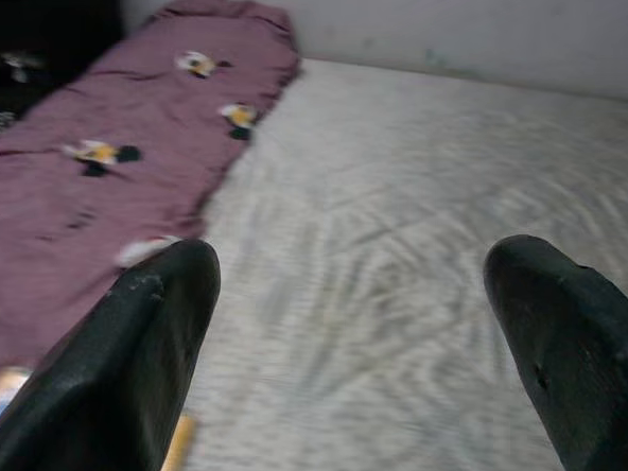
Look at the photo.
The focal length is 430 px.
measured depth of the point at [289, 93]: 107 cm.
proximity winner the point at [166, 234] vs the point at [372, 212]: The point at [166, 234].
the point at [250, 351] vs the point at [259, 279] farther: The point at [259, 279].
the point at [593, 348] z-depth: 6 cm.
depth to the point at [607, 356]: 6 cm.
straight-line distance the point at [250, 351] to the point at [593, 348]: 47 cm.
